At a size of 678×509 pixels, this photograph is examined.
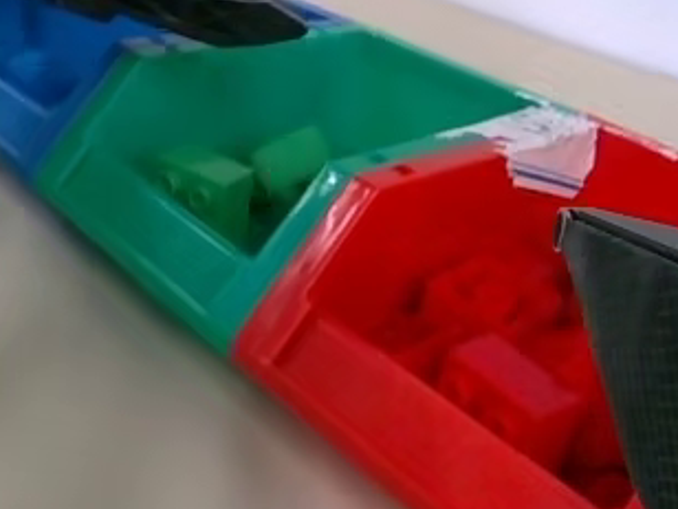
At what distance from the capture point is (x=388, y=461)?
9.33 inches

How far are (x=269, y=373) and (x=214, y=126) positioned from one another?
0.148 meters

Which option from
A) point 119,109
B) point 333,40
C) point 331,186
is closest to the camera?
point 331,186

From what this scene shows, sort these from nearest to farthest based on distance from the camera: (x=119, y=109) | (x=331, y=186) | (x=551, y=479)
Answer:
(x=551, y=479)
(x=331, y=186)
(x=119, y=109)

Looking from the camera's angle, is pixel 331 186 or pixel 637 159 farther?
pixel 637 159

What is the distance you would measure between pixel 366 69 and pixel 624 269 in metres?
0.333

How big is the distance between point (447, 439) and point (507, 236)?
116 mm

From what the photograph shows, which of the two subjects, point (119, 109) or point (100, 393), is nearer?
point (100, 393)

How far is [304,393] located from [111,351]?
0.250 ft

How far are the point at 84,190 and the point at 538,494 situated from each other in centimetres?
18.6

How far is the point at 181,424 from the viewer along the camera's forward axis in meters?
0.264

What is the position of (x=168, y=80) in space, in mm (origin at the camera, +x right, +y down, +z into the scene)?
(-68, -69, 337)

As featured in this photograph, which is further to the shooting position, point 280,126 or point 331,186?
point 280,126

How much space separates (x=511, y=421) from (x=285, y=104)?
20.4 cm

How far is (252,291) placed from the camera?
0.266m

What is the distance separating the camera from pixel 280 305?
26.0cm

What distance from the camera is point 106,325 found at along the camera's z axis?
30.0 cm

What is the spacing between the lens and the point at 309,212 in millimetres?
267

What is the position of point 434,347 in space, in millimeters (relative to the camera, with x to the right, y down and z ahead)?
(27, 26, 264)

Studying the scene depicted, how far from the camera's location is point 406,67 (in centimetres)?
40.1

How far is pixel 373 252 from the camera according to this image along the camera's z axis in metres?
0.272

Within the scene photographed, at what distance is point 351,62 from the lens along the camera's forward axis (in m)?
0.414

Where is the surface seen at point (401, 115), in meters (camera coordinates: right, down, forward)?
(0.028, -0.064, 0.404)
